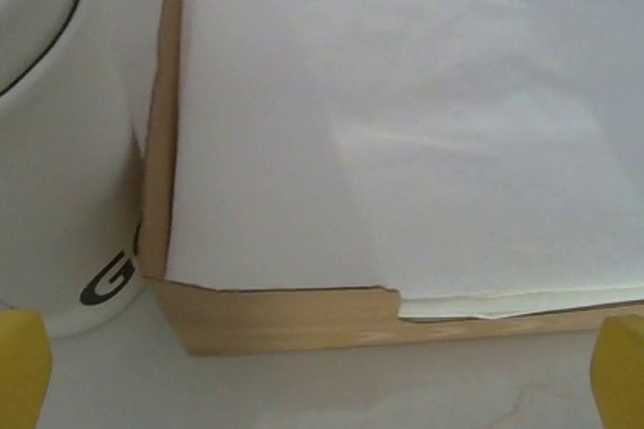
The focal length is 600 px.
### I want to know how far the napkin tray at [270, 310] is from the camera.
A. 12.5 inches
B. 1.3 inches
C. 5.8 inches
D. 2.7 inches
C. 5.8 inches

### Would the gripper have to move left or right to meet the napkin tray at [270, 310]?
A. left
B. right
A. left

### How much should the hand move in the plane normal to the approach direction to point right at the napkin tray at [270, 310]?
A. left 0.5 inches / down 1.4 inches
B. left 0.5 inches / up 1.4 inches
A. left 0.5 inches / down 1.4 inches

